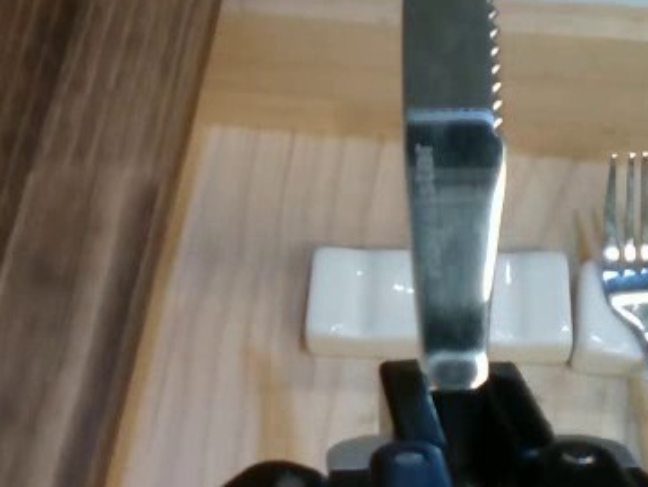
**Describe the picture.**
A black gripper holds a silver serrated knife above white glossy rests on a light wooden surface, with a fork at the right edge.

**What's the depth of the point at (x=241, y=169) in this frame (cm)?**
Around 49.4 cm.

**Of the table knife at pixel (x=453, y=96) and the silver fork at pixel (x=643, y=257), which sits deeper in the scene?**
The silver fork is farther.

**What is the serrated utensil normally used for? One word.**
Cutting

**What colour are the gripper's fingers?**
Black

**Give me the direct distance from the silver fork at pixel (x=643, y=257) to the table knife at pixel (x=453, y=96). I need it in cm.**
About 29.3 cm.

